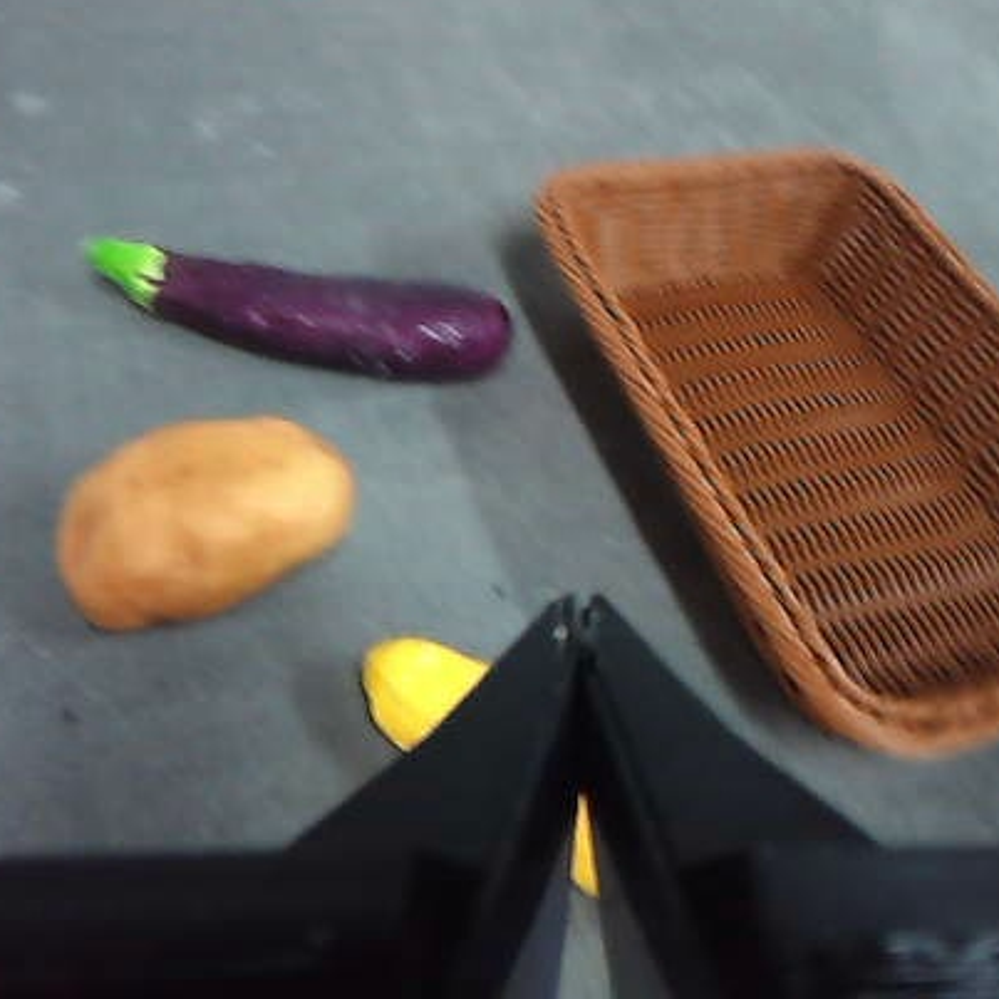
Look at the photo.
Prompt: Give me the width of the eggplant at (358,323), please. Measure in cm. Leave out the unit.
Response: 3.6

